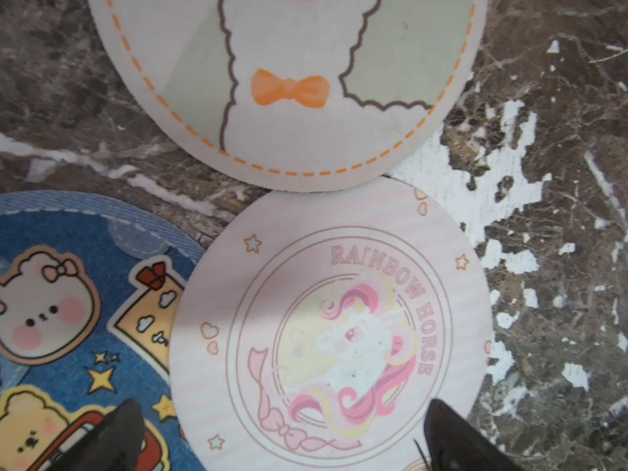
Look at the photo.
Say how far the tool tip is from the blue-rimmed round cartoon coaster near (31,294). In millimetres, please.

119 millimetres

